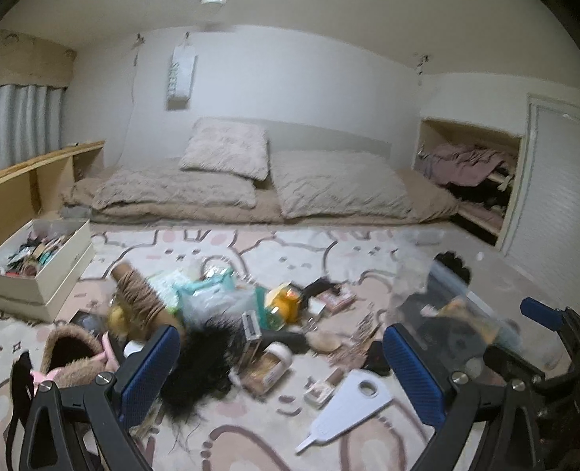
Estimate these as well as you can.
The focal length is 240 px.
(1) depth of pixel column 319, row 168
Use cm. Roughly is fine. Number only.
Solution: 108
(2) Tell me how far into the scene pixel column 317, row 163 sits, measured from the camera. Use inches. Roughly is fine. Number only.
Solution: 44
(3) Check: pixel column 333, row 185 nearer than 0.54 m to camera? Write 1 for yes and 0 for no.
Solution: 0
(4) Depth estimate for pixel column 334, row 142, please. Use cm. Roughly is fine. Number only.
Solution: 133
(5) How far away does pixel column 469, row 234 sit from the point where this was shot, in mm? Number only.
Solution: 1081
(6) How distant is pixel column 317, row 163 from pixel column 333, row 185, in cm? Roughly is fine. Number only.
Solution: 16
